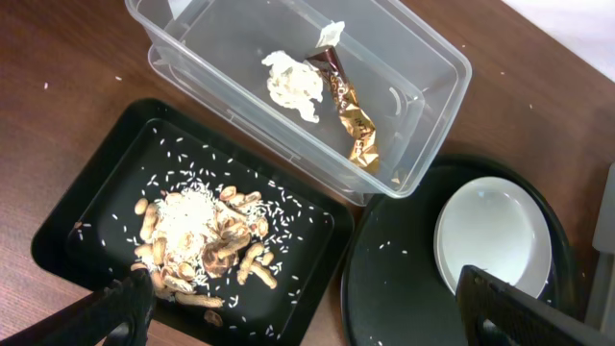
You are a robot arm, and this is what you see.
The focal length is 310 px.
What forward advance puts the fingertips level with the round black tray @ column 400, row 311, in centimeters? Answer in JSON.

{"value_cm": 20.7}

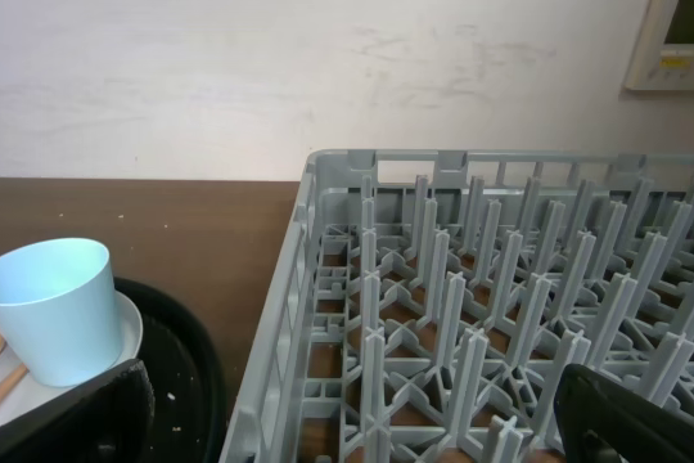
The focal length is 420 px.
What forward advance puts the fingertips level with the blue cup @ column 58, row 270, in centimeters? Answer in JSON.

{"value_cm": 19.0}

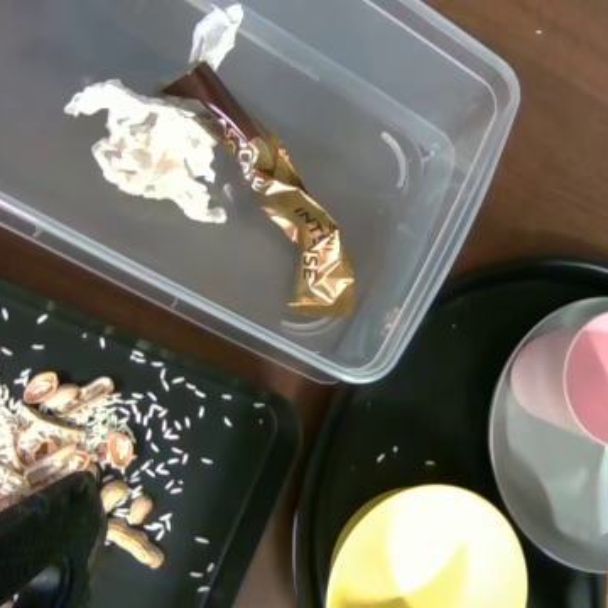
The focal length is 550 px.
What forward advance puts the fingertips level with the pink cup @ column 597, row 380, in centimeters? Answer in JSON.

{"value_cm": 19.8}

